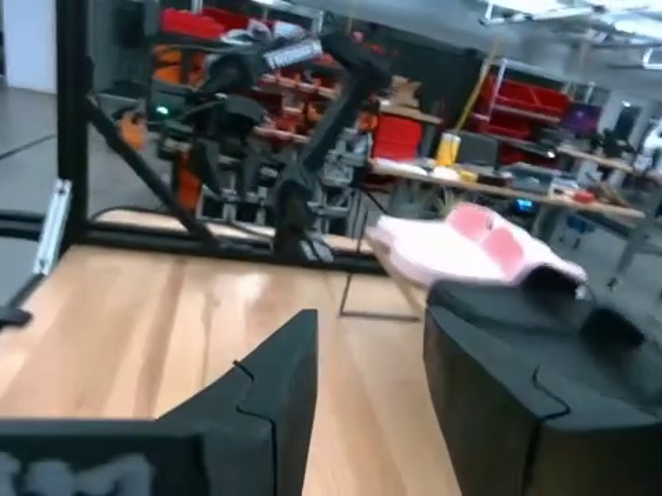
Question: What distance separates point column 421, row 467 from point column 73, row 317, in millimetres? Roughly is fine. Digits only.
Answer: 437

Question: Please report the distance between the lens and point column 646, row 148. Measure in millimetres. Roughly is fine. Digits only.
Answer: 3281

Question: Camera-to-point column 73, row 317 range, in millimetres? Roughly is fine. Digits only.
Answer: 541

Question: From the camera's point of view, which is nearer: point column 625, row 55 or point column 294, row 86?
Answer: point column 294, row 86

